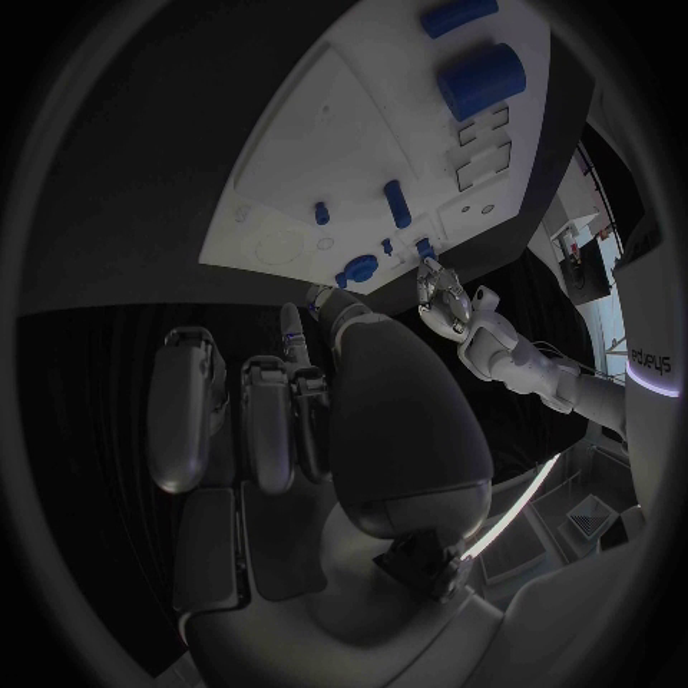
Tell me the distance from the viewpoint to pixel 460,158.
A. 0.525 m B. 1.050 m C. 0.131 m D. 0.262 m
C
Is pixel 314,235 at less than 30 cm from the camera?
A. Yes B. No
A
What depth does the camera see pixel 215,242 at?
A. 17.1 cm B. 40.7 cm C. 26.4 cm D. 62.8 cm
A
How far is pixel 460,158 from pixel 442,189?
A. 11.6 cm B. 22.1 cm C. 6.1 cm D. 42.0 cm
C
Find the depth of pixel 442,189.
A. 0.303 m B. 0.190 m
B
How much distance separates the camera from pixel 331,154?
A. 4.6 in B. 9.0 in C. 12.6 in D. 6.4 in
A
